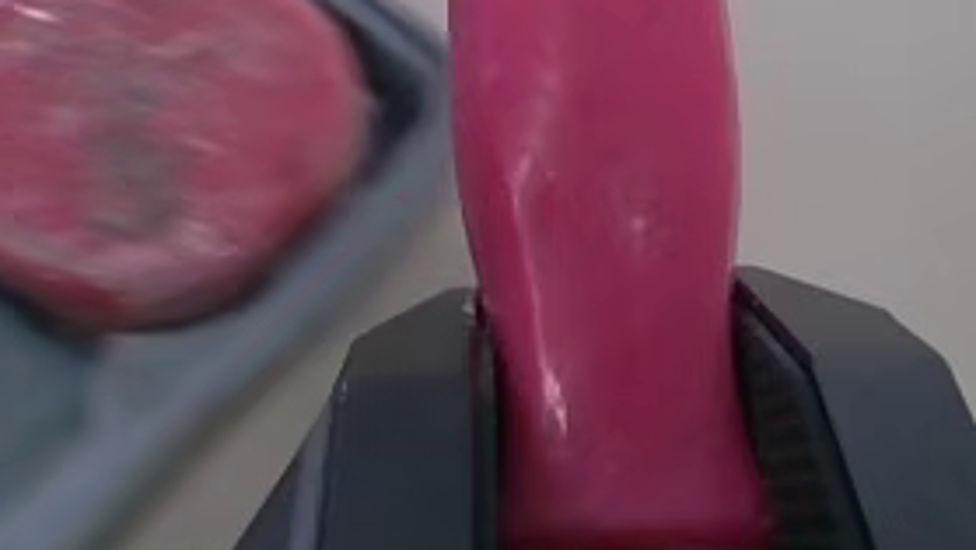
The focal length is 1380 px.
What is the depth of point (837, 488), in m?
0.070
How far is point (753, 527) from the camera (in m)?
0.083
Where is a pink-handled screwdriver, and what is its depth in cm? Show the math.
Position in the image: (585, 64)
Edge pixels: (484, 309), (728, 291)
Span in the image = √((728 - 484)² + (309 - 291)²) = 245 px
Actual span ≈ 1.6 cm
Distance = focal length · actual span / span in the image = 1380 · 1.6 / 245 = 9.0 cm
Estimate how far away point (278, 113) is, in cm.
17.4
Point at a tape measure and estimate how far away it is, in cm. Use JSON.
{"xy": [110, 113], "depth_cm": 17.3}
